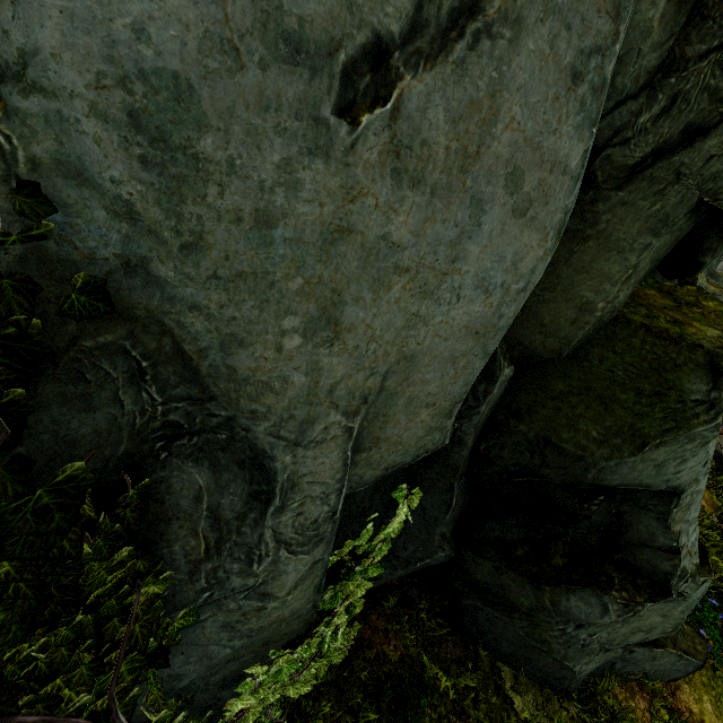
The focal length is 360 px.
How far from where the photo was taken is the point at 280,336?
67.5 inches

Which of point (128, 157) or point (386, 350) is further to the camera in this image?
point (386, 350)

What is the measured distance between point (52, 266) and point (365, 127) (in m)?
1.27

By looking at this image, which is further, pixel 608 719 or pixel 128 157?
pixel 608 719

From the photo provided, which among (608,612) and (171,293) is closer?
(171,293)

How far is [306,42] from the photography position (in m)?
1.26

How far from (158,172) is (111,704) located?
2.71 metres

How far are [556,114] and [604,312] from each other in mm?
1916

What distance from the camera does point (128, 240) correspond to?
4.38 feet

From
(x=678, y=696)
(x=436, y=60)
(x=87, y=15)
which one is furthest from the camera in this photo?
(x=678, y=696)

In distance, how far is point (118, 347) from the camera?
5.31ft

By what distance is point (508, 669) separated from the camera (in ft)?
15.0

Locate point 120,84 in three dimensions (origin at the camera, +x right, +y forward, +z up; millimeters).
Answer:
(-742, 1112, 853)

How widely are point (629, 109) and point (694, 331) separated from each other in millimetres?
1948

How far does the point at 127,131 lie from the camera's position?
117 cm

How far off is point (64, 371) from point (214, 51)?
132 cm

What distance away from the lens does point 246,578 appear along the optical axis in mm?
2434

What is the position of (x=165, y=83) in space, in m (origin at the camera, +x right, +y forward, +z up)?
(-0.63, 1.15, 0.89)

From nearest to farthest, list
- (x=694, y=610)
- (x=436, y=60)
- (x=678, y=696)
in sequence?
(x=436, y=60) → (x=678, y=696) → (x=694, y=610)

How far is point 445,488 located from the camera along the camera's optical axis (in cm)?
371

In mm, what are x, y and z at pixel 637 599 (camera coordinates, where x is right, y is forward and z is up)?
(2843, 3721, -2448)

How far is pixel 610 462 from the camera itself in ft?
9.64

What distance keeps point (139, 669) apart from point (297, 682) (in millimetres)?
1840
